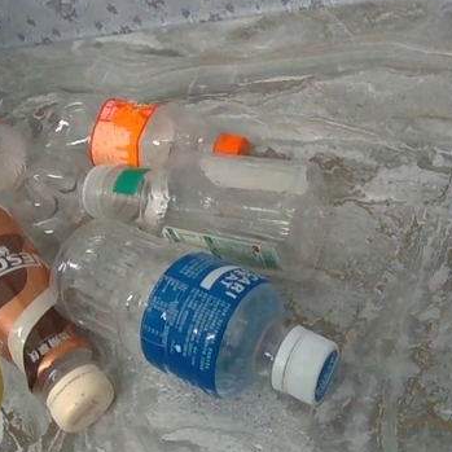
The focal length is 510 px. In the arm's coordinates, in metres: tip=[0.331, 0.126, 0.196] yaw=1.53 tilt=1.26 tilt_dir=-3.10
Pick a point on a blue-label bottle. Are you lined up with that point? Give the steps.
Blue-label bottle: at (209, 324)
Going straight down, the gripper lands: below the image
Gap right in the image: about -0.049 m
Gap up in the image: about 0.074 m
Image right, in the arm's axes = (cos(yaw), sin(yaw)) = (cos(1.53), sin(1.53)) = (0.041, 0.999)
Image up, in the arm's axes = (-sin(yaw), cos(yaw)) = (-0.999, 0.041)
Move = gap right * image right + gap up * image up = -0.049 * (0.041, 0.999) + 0.074 * (-0.999, 0.041) = (-0.076, -0.046) m
New position = tip + move = (0.331, 0.126) + (-0.076, -0.046) = (0.255, 0.080) m
Length of the move = sqrt((-0.076)^2 + (-0.046)^2) = 0.089 m
Lined up (within 0.02 m)? 0.089 >= 0.02, so no
